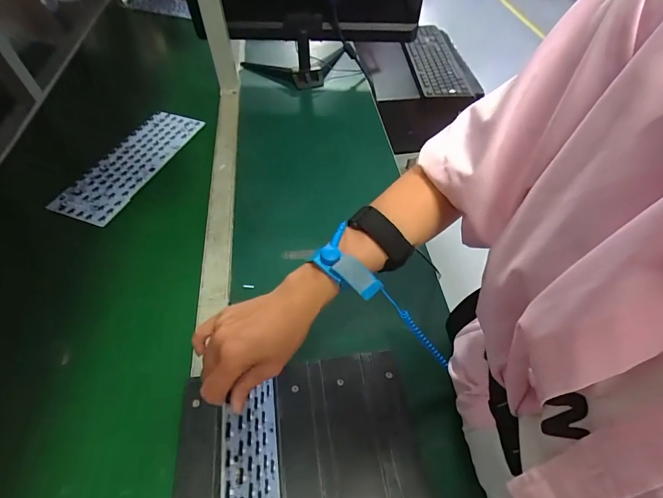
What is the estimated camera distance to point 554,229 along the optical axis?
0.651 feet

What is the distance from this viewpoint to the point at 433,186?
0.319 metres

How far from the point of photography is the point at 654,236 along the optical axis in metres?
0.152

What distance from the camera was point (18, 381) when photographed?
58.9 cm

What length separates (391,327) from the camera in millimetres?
452

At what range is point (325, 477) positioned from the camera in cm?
36.1

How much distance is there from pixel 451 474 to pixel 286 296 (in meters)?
0.255

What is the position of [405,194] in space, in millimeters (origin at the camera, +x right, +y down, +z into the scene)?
(70, -52, 341)

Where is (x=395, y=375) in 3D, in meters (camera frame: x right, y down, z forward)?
(0.075, 0.149, 0.424)

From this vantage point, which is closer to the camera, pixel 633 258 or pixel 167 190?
pixel 633 258

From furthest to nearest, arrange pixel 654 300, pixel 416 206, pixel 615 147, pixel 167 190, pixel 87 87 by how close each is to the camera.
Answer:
pixel 87 87 > pixel 167 190 > pixel 416 206 > pixel 615 147 > pixel 654 300

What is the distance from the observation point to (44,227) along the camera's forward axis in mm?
584

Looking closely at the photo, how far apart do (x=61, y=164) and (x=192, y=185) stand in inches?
20.90

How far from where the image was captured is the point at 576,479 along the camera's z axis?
180 millimetres

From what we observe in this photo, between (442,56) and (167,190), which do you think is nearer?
(167,190)

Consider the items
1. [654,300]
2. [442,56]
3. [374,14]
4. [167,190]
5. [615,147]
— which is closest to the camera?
[654,300]

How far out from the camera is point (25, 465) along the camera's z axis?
0.564m

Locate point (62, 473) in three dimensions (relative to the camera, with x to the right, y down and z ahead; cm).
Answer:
(-43.3, 36.2, 57.9)

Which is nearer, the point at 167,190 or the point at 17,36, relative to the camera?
the point at 167,190

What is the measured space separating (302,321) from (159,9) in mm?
1396

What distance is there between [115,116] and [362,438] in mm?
1040

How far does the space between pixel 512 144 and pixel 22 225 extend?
69.6cm

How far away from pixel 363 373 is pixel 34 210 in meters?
0.582
